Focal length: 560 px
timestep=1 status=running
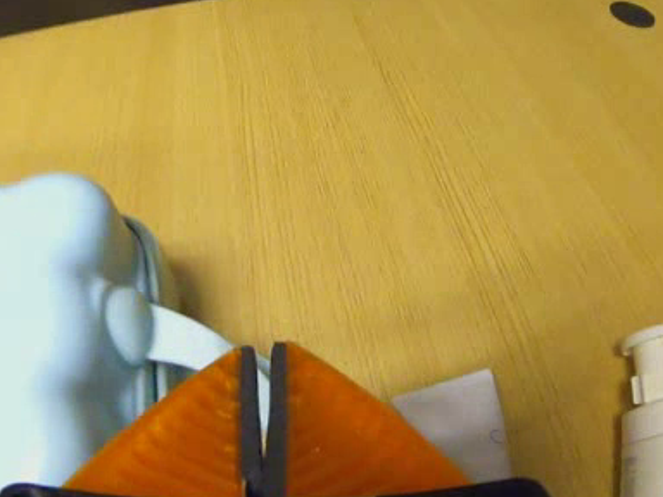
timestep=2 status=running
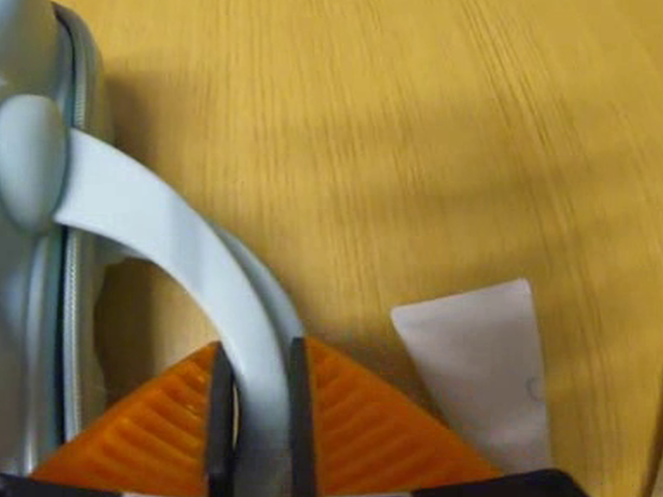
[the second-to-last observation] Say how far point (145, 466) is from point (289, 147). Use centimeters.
34.6
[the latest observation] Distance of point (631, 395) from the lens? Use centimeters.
19.1
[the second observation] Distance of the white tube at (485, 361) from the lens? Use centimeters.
18.6
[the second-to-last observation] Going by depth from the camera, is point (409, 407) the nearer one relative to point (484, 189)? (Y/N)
Y
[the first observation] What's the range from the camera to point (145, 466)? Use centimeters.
9.4
